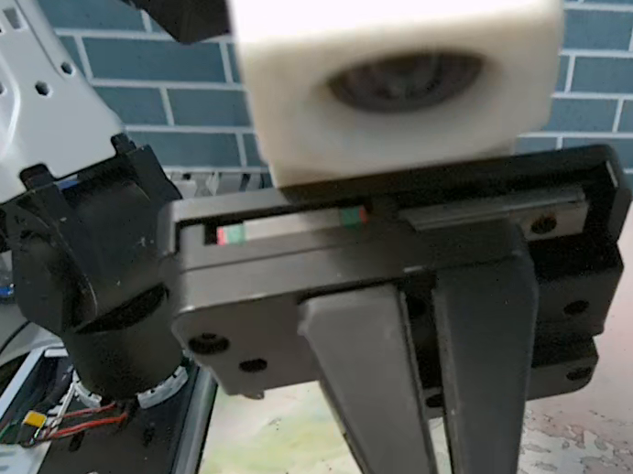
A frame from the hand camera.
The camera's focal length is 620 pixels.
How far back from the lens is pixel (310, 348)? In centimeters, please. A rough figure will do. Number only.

12

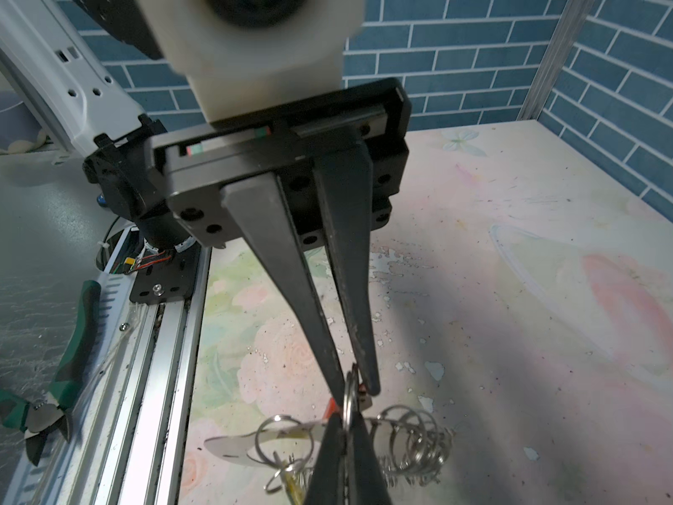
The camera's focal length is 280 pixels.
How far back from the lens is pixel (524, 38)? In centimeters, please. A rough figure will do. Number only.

61

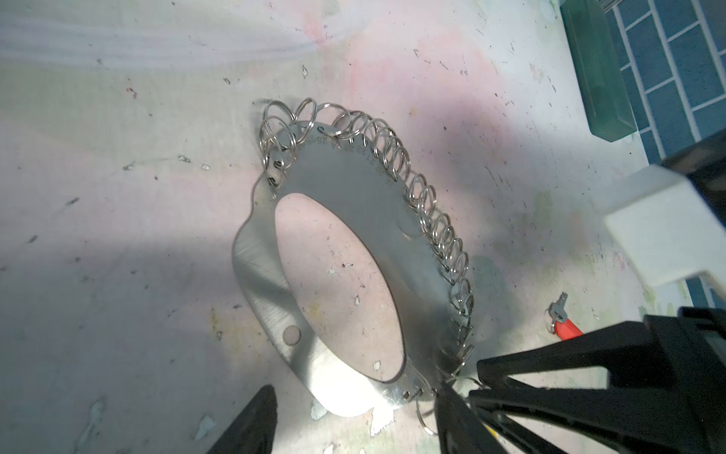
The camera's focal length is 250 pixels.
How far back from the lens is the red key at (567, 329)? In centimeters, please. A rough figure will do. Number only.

23

